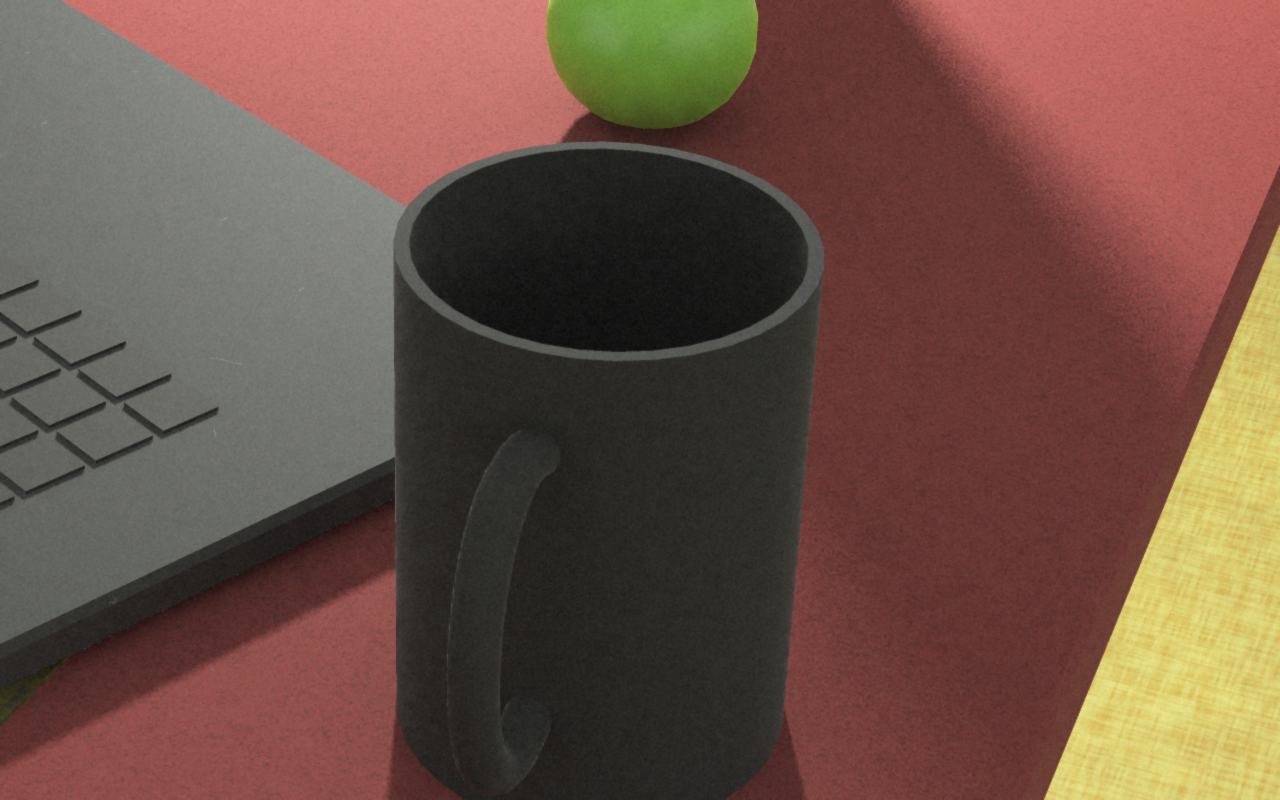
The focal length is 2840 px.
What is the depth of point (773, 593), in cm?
57.0
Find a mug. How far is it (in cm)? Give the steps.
Pixel: (599, 470)
Opposite edges: (395, 471), (805, 471)
Size in the image = 805 - 395 = 410 px
True size: about 8.1 cm
Distance from the camera = focal length * true size / size in the image = 2840 * 8.1 / 410 = 56.1 cm
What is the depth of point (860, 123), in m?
0.842
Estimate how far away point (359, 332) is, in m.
0.709
